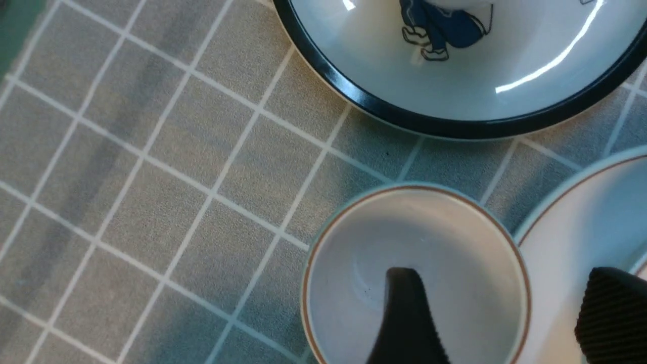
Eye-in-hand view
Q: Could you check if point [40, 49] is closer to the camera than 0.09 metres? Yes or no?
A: No.
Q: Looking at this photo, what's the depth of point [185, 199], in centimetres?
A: Around 21.1 centimetres.
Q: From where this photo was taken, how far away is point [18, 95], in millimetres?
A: Around 217 millimetres.
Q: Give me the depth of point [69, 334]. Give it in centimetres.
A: Around 21.0 centimetres.
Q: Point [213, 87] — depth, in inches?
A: Around 8.4 inches.
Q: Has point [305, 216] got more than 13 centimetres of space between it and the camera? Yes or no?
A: Yes.
